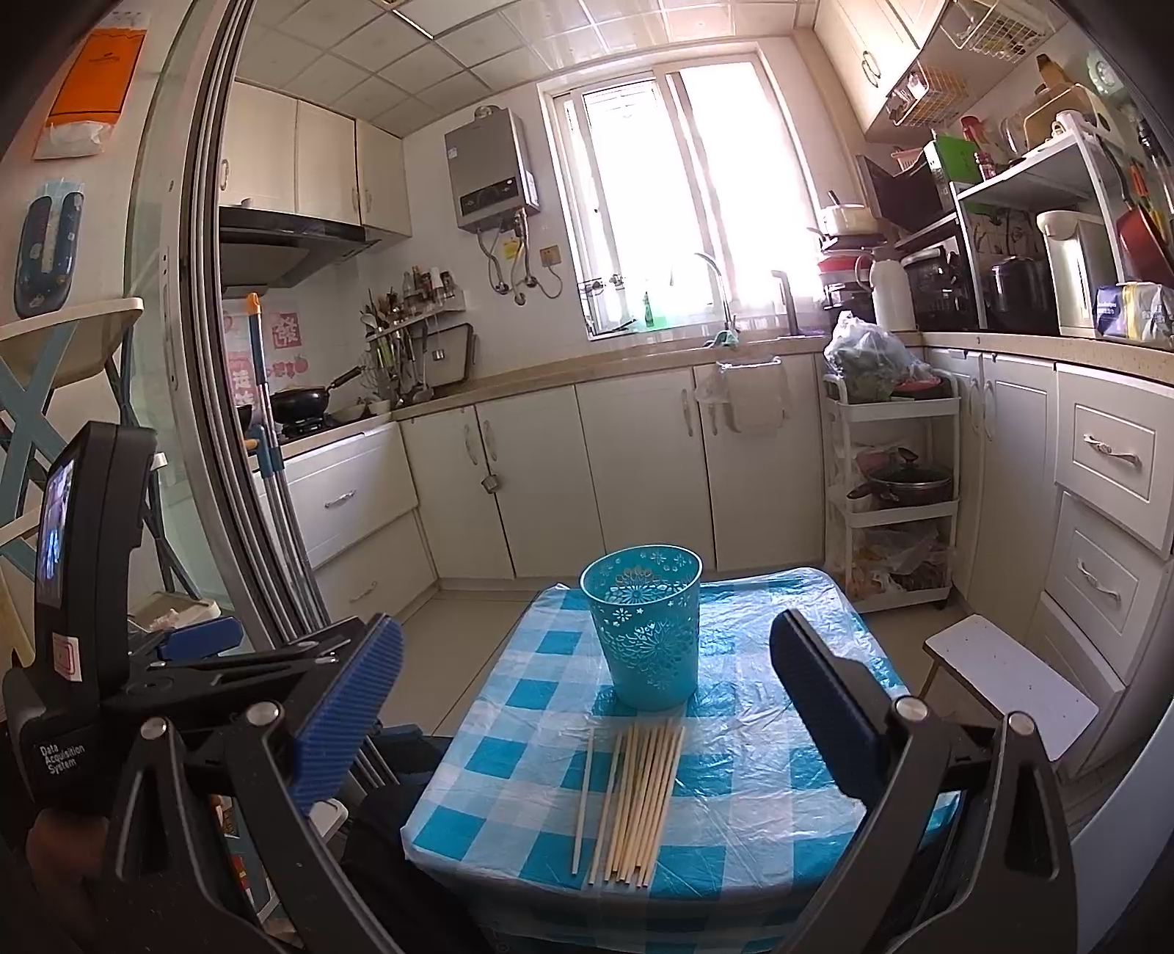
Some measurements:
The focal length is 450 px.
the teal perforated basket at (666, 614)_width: 10.8 cm.
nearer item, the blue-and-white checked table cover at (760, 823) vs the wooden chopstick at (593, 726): The blue-and-white checked table cover.
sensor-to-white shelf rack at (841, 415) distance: 97.2 cm.
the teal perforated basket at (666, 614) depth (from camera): 41.9 cm.
